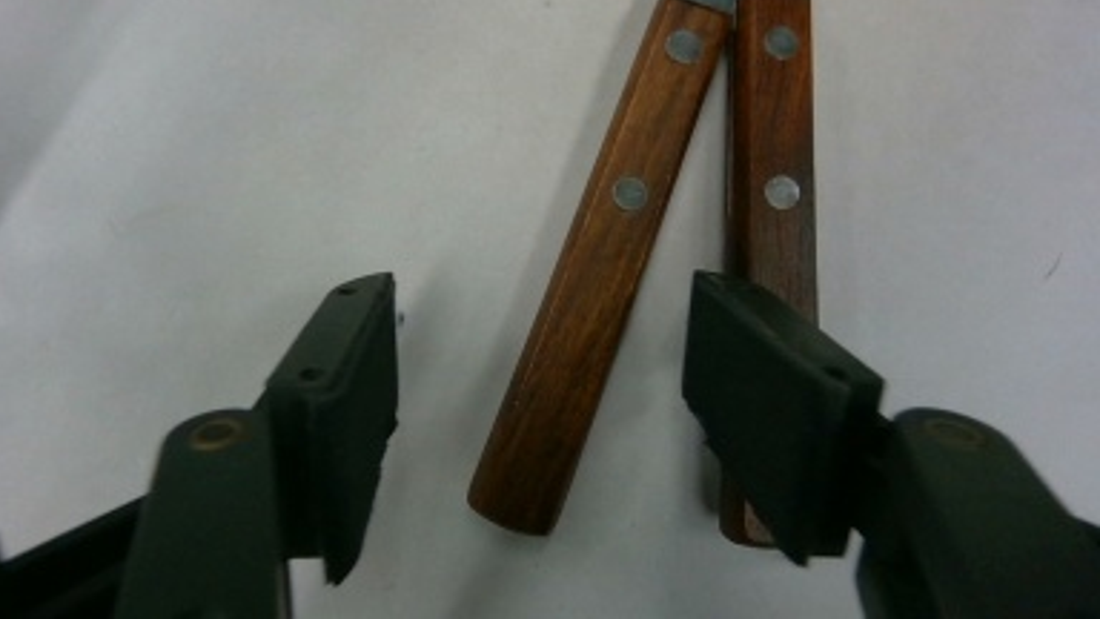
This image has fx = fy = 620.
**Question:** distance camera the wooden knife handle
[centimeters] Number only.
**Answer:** 10.9

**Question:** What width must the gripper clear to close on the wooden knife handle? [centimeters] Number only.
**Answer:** 1.5

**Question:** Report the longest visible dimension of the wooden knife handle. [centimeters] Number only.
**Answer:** 9.9

